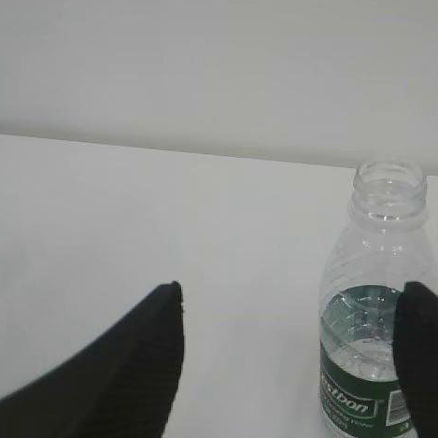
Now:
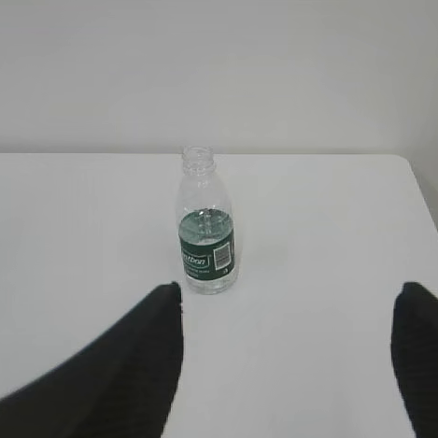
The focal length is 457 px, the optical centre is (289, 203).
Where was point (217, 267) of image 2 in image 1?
[389, 421]
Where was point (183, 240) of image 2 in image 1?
[328, 356]
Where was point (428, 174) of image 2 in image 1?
out of view
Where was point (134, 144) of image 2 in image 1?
[264, 153]
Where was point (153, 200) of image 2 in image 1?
[280, 239]
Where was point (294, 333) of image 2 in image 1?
out of view
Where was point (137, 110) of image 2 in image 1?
[274, 106]
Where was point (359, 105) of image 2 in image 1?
out of view
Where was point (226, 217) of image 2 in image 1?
hidden
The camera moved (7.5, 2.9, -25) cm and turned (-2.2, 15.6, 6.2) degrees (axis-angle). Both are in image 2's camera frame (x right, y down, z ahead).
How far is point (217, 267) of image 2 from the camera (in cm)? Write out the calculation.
Match in image 1: (389, 421)
Lens distortion: small
Corrected for the turn = (389, 421) rotated by (2.2, -15.6, -6.2) degrees = (284, 389)
Parallax in y = 389 − 267 = 122 px
Pixels from centre = 389 − 203 = 186 px
Depth = (focal length × move down − pixels from centre × move ahead) ÷ parallax = (457 × 2.9 − 186 × (-25)) ÷ 122 = (1325.3 − (-4650)) ÷ 122 = 5975.3 ÷ 122 = 49.0 cm
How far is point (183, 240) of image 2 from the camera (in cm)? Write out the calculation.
Match in image 1: (328, 356)
Lens distortion: small
Corrected for the turn = (328, 356) rotated by (2.2, -15.6, -6.2) degrees = (218, 340)
Parallax in y = 340 − 240 = 100 px
Pixels from centre = 340 − 203 = 137 px
Depth = (focal length × move down − pixels from centre × move ahead) ÷ parallax = (457 × 2.9 − 137 × (-25)) ÷ 100 = (1325.3 − (-3425)) ÷ 100 = 4750.3 ÷ 100 = 47.5 cm
